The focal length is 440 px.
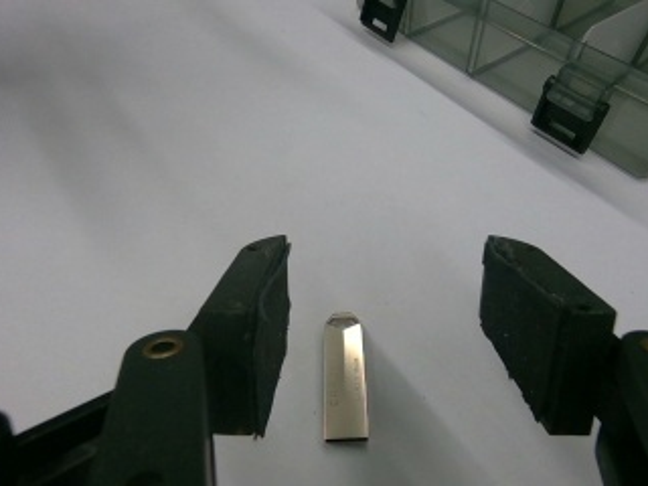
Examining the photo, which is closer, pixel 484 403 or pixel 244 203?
pixel 484 403

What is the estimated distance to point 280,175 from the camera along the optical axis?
0.617 ft

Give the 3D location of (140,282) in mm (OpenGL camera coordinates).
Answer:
(-65, -14, -160)

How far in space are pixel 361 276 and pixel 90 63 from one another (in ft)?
0.663

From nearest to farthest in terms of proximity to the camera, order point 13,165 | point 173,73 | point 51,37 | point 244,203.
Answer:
point 244,203 → point 13,165 → point 173,73 → point 51,37

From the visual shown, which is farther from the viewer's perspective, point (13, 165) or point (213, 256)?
point (13, 165)

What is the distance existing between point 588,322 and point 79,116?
0.771 feet

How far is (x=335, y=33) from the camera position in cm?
25.5

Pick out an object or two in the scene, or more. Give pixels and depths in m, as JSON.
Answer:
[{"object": "small metal USB stick", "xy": [345, 375], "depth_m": 0.132}]

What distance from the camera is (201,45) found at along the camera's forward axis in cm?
25.4

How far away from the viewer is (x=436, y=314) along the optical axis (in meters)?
0.145

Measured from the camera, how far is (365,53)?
24.0cm

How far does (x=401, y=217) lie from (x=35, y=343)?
0.133 metres

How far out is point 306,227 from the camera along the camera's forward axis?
17.0 centimetres

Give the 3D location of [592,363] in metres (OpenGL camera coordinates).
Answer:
(0.040, -0.018, -0.063)

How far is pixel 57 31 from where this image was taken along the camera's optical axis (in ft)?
0.892

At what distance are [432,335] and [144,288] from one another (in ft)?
0.329

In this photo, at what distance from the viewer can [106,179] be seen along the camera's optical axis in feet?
0.633
